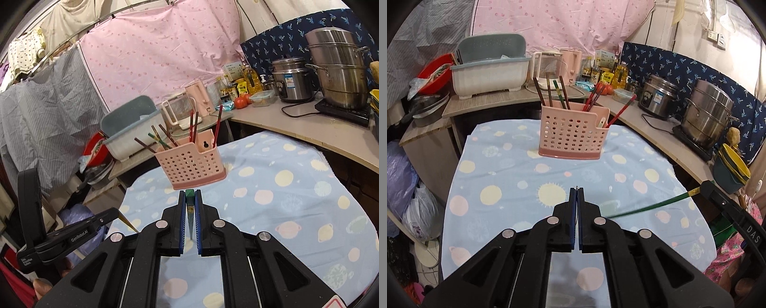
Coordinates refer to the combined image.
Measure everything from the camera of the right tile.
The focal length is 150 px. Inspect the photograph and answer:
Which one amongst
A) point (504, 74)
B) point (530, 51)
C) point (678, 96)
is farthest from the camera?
point (678, 96)

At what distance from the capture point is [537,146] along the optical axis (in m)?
0.434

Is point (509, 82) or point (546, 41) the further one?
point (546, 41)

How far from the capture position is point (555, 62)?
0.860 meters

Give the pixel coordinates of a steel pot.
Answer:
(706,114)

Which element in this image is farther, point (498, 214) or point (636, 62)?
point (636, 62)

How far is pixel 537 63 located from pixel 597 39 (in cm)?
69.1

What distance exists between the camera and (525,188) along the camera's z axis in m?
0.309

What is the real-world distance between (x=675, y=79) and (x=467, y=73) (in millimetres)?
1317

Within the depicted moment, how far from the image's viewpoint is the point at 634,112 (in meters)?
0.802

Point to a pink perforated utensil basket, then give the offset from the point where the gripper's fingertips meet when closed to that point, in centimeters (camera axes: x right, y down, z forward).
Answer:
(573,134), offset (-0.9, -8.6, 24.4)

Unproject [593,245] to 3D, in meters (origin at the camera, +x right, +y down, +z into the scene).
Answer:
(0.008, 0.047, 0.064)

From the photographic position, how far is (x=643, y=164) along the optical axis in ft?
1.496

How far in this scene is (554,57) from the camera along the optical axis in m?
0.827

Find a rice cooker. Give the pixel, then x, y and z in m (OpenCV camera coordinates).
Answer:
(656,96), at (0.500, -0.360, 0.758)

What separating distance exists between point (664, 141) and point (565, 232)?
0.669 metres

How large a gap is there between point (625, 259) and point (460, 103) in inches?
29.30

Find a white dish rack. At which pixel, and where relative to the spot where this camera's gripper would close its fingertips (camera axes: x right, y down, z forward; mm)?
(489, 75), offset (-395, -386, 371)

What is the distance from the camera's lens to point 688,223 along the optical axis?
0.937 ft

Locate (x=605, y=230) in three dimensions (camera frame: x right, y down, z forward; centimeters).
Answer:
(1.5, 4.1, 6.9)

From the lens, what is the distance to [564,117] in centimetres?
34.3
